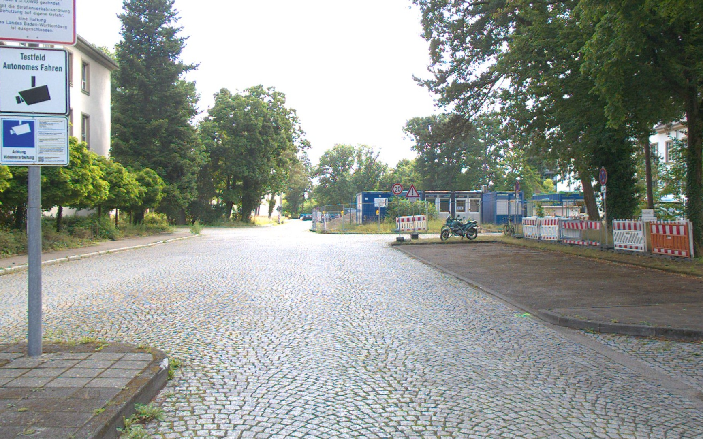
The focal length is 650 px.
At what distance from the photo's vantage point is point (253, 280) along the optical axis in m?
14.7

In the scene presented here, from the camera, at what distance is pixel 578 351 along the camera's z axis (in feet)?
25.4

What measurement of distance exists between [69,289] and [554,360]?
32.8ft

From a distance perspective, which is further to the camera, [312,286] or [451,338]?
[312,286]

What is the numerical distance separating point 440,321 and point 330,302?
2.35 meters

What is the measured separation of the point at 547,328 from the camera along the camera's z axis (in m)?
9.51

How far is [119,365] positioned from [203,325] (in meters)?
3.08

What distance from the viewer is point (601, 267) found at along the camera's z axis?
18.0 metres

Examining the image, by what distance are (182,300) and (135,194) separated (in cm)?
2808

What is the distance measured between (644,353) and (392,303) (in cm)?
477

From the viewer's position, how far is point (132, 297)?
11.5 m

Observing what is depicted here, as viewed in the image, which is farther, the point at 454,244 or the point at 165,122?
the point at 165,122

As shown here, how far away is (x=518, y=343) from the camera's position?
8.29 m

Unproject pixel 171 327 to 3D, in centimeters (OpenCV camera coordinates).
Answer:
(-237, 135, 865)

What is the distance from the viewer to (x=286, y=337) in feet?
26.8

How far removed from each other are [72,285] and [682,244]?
16.3m

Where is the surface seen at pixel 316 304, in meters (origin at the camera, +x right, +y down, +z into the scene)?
(-0.60, 1.39, 11.24)

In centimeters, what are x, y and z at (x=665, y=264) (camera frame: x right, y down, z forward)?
(844, 115, 1748)

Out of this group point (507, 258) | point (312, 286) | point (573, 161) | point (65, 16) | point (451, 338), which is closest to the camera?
point (65, 16)

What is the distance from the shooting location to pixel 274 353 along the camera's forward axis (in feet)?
23.9

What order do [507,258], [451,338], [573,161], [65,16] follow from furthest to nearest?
[573,161] > [507,258] > [451,338] > [65,16]

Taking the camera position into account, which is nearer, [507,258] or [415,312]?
[415,312]

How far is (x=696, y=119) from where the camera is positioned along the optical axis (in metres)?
19.0
